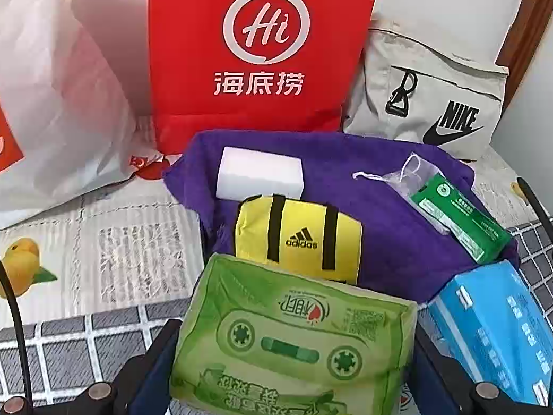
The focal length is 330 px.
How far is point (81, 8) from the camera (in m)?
0.263
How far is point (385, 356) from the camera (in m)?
0.089
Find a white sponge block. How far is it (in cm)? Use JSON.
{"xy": [245, 173], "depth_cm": 29.7}
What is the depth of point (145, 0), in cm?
29.7
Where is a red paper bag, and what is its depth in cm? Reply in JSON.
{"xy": [260, 12], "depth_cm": 25.3}
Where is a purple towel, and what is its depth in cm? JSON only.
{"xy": [402, 245], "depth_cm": 32.5}
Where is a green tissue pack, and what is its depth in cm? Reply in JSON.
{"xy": [299, 360], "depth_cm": 9.0}
